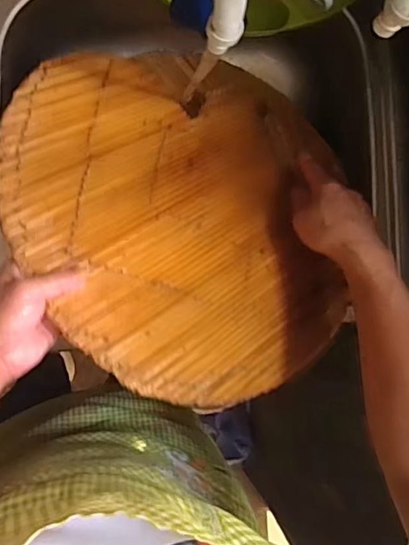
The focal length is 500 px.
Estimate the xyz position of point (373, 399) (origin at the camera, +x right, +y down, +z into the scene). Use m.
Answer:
(0.133, 0.097, 0.412)

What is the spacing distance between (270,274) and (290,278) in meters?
0.024

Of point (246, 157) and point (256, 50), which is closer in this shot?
point (246, 157)

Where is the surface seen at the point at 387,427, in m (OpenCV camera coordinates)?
(0.136, 0.113, 0.394)

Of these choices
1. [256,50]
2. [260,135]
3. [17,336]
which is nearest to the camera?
[17,336]

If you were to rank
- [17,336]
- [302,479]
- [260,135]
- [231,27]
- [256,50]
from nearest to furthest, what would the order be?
[231,27], [17,336], [260,135], [256,50], [302,479]

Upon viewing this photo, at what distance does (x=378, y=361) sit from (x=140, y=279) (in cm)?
20.7

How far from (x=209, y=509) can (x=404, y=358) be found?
19.9 centimetres

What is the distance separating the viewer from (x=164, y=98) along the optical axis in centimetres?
51.1

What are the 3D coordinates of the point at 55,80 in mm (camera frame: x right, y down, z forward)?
(-144, -187, 456)

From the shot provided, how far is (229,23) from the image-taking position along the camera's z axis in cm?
31.4

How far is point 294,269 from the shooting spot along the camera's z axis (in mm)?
520

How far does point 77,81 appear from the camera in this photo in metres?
0.466

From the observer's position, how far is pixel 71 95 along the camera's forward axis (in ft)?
1.506

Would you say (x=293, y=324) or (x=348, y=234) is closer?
(x=348, y=234)

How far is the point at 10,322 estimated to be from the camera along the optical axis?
1.221 feet

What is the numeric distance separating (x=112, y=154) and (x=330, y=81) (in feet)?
0.996

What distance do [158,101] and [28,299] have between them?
9.98 inches

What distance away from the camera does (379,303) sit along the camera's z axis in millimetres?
415

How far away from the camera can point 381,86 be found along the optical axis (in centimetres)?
54.5

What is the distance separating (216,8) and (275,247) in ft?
0.866

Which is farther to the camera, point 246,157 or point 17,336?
point 246,157

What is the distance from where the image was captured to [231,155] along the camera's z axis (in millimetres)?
532
